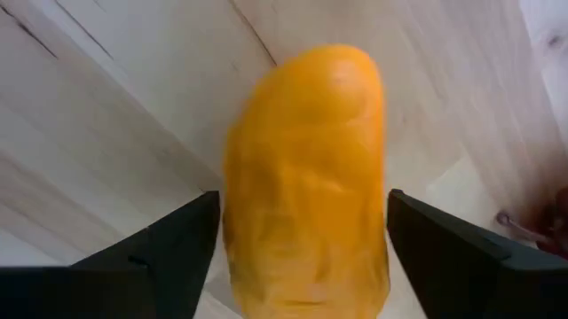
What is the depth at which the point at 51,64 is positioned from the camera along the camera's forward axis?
9.3 cm

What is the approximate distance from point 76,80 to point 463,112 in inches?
5.95

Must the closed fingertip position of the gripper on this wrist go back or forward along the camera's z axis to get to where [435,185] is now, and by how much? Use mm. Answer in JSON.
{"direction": "forward", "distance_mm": 28}

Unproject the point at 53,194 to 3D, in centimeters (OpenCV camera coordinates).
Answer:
(-8.6, 1.4, 10.8)

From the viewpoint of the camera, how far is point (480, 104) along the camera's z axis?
0.125m

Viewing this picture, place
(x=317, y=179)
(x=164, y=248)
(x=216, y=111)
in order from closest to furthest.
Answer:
(x=164, y=248)
(x=317, y=179)
(x=216, y=111)

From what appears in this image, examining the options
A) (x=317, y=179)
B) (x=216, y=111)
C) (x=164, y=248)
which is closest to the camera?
(x=164, y=248)

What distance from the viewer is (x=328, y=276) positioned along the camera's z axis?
0.307 ft

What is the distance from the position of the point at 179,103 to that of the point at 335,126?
57 mm

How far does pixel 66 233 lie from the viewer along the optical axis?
0.374 ft

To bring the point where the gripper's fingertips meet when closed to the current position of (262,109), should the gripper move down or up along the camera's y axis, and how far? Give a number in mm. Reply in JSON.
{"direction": "up", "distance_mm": 33}

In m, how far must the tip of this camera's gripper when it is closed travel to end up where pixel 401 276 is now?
0.086

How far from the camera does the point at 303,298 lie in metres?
0.095

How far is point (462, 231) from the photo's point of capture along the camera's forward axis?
0.072m

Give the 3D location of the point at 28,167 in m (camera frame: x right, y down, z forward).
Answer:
(-0.091, 0.003, 0.103)

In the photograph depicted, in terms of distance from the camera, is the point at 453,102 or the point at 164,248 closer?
the point at 164,248

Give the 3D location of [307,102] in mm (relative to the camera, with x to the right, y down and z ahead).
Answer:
(7, -16, 84)

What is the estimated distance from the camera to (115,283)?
0.049 m

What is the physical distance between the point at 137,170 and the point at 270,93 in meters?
0.061

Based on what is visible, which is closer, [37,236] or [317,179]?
[317,179]

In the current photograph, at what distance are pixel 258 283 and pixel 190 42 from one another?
0.083 meters

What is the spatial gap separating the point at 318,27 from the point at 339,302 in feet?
0.315

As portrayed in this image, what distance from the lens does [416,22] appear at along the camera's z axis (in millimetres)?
108

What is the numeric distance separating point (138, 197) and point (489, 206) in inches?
6.57

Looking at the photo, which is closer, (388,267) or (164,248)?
(164,248)

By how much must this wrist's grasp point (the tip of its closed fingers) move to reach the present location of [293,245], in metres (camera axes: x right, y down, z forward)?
(-0.007, 0.009, -0.020)

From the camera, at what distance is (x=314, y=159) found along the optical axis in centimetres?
8.5
